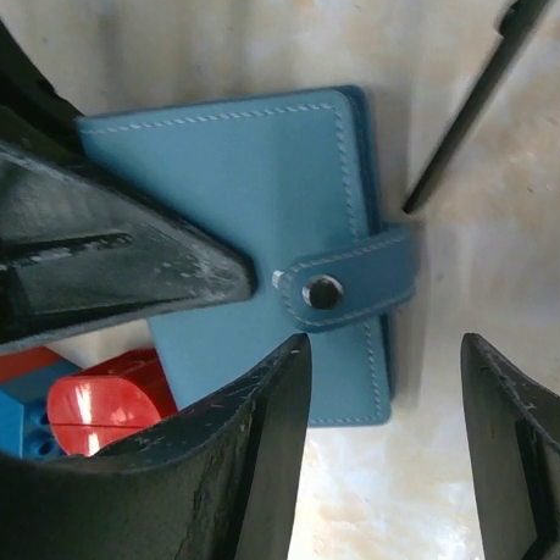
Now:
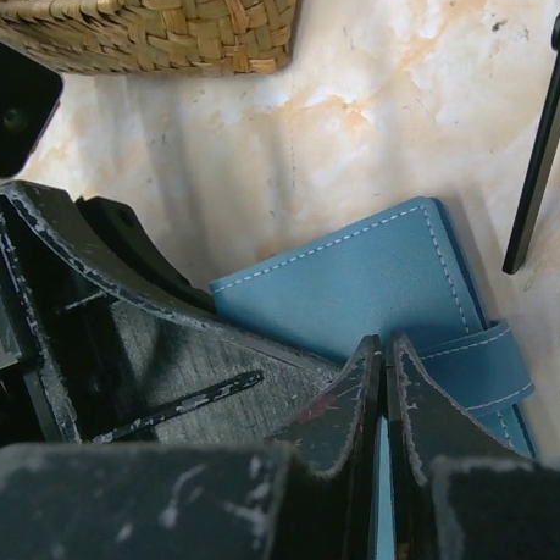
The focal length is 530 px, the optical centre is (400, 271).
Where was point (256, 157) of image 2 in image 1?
[191, 0]
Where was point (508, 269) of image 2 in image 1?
[407, 208]
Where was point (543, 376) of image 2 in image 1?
[412, 306]
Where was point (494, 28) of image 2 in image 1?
out of view
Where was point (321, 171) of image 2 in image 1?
[257, 41]
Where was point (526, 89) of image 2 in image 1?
[478, 34]
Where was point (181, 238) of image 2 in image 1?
[96, 59]
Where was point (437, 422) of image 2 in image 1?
on the gripper
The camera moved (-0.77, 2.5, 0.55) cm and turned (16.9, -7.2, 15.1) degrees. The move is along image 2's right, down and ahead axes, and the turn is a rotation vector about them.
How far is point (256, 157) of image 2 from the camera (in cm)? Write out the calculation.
Match in image 1: (191, 0)
Lens distortion: small
Corrected for the turn = (191, 0) rotated by (-16.9, 7.2, -15.1) degrees = (242, 227)
Disparity in y = 227 - 157 = 70 px
Pixels from centre = 227 - 271 = -44 px
Depth = (focal length * move down - pixels from centre * move ahead) / disparity = (530 * 2.5 - (-44) * 0.55) / 70 = (1325 - (-24.2)) / 70 = 1349.2 / 70 = 19.3 cm
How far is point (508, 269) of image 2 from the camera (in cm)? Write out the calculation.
Match in image 1: (407, 208)
Lens distortion: small
Corrected for the turn = (407, 208) rotated by (-16.9, 7.2, -15.1) degrees = (478, 355)
Disparity in y = 355 - 269 = 86 px
Pixels from centre = 355 - 271 = 84 px
Depth = (focal length * move down - pixels from centre * move ahead) / disparity = (530 * 2.5 - 84 * 0.55) / 86 = (1325 - 46.2) / 86 = 1278.8 / 86 = 14.9 cm
